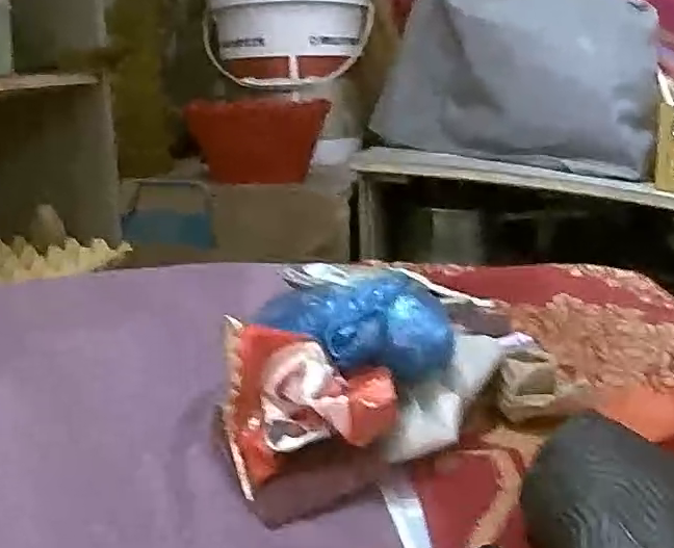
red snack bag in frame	YES
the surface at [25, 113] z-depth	90.0 cm
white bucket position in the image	[285, 27]
